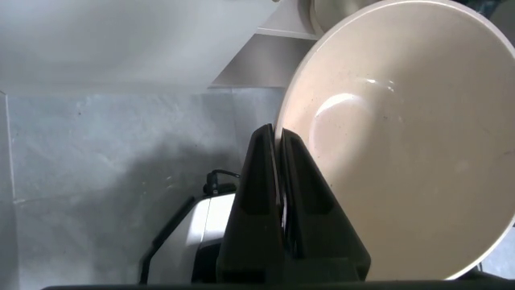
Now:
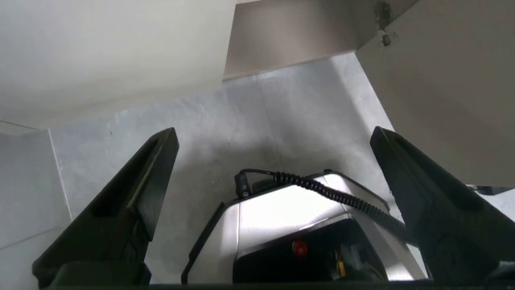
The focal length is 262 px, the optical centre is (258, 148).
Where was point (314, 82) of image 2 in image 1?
[278, 106]
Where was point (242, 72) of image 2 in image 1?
[222, 84]
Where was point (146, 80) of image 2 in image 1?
[144, 72]
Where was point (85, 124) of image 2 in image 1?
[52, 99]
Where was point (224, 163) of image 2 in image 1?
[189, 162]
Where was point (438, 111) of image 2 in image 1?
hidden
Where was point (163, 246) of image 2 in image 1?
[114, 235]
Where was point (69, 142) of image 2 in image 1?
[29, 113]
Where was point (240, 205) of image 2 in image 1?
[210, 201]
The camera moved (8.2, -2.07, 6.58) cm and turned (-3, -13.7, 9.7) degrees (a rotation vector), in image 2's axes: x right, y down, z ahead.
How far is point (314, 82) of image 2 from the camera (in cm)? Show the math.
In image 1: (278, 106)
Lens distortion: small
Without the rotation = (278, 106) rotated by (3, 13.7, -9.7) degrees = (335, 81)
Parallax in x = 335 - 314 = 21 px
Pixels from centre = 335 - 258 = 77 px
Depth = (focal length · move right - pixels from centre · move ahead) / parallax = (262 · 8.2 - 77 · 6.58) / 21 = (2148.4 - 506.66) / 21 = 1641.74 / 21 = 78.2 cm
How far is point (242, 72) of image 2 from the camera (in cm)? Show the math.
In image 1: (222, 84)
Lens distortion: small
Without the rotation = (222, 84) rotated by (3, 13.7, -9.7) degrees = (273, 72)
Parallax in x = 273 - 242 = 31 px
Pixels from centre = 273 - 258 = 15 px
Depth = (focal length · move right - pixels from centre · move ahead) / parallax = (262 · 8.2 - 15 · 6.58) / 31 = (2148.4 - 98.7) / 31 = 2049.7 / 31 = 66.1 cm
